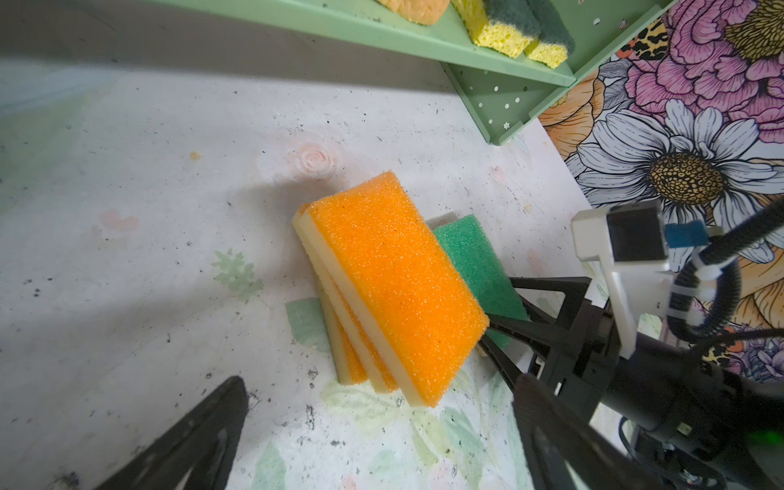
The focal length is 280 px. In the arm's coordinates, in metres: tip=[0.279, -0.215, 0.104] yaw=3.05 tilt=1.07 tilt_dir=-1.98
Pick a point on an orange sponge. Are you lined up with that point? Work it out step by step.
Orange sponge: pixel (352, 375)
Where the gripper would land, going straight down: (301, 400)
Error right in the picture ≈ 0.025 m
Error up in the picture ≈ 0.012 m
Picture right, in the arm's axes = (cos(yaw), sin(yaw)) = (cos(3.05), sin(3.05)) = (-0.996, 0.091)
Picture up, in the arm's axes = (-sin(yaw), cos(yaw)) = (-0.091, -0.996)
Move = error right × picture right + error up × picture up = 0.025 × (-0.996, 0.091) + 0.012 × (-0.091, -0.996) = (-0.026, -0.010) m
Goal = tip + move = (0.279, -0.215) + (-0.026, -0.010) = (0.253, -0.225) m
Length of the move = √((-0.026)² + (-0.010)²) = 0.028 m
Lined up (within 0.02 m)? 0.028 ≥ 0.02, so no
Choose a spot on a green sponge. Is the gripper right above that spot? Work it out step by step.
Green sponge: pixel (461, 237)
Where the gripper would land, going straight down: (301, 400)
Error right in the picture ≈ 0.134 m
Error up in the picture ≈ 0.130 m
Picture right, in the arm's axes = (cos(yaw), sin(yaw)) = (cos(3.05), sin(3.05)) = (-0.996, 0.091)
Picture up, in the arm's axes = (-sin(yaw), cos(yaw)) = (-0.091, -0.996)
Move = error right × picture right + error up × picture up = 0.134 × (-0.996, 0.091) + 0.130 × (-0.091, -0.996) = (-0.145, -0.117) m
Goal = tip + move = (0.279, -0.215) + (-0.145, -0.117) = (0.134, -0.332) m
Length of the move = √((-0.145)² + (-0.117)²) = 0.186 m
Lined up (within 0.02 m)? 0.186 ≥ 0.02, so no
